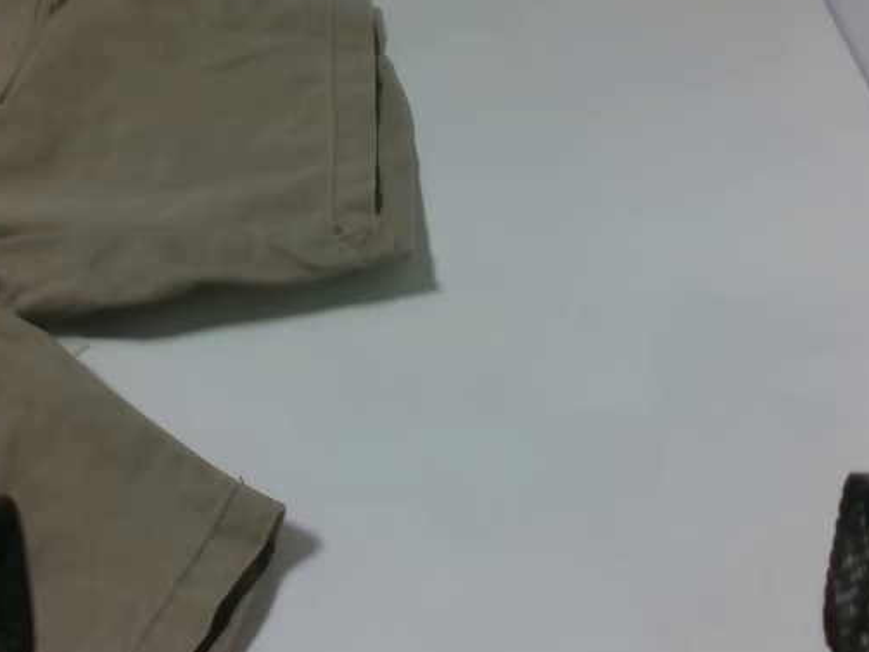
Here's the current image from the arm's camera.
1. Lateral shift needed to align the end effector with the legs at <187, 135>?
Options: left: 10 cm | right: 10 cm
left: 10 cm
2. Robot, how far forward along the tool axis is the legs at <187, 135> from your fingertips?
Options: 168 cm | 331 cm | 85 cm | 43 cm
43 cm
